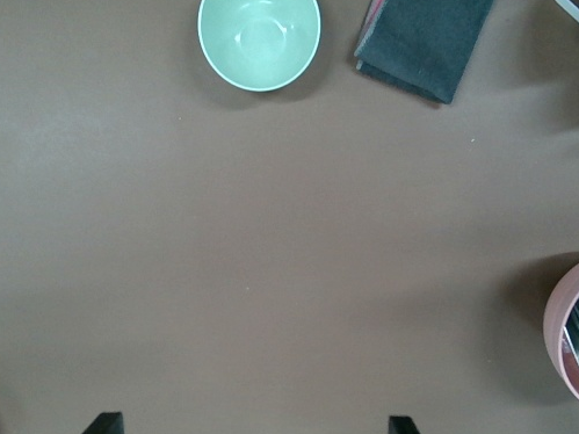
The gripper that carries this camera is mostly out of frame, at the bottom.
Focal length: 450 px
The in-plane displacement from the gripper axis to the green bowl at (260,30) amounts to 17 mm left and 269 mm up.
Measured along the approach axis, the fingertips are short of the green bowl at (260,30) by 346 mm.
